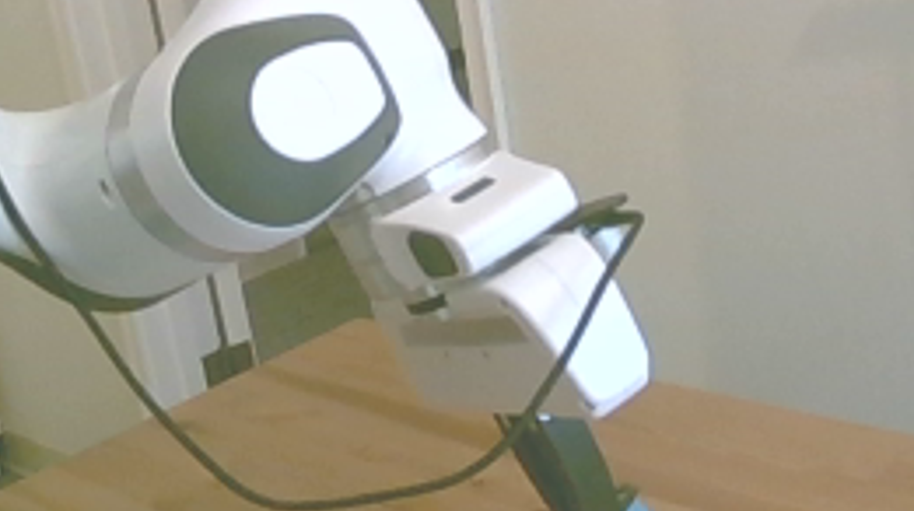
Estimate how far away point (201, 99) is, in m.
0.54
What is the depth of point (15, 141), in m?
0.60
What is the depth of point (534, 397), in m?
0.63
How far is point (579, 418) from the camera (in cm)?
66.7
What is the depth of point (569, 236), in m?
0.60
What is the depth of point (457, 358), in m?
0.68
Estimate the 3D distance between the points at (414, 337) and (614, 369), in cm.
16.5
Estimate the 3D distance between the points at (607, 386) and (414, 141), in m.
0.14
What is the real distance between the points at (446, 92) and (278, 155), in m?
0.12
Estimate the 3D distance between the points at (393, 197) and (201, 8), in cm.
11.7
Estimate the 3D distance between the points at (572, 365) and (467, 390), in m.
0.12
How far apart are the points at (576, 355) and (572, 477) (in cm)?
10.8
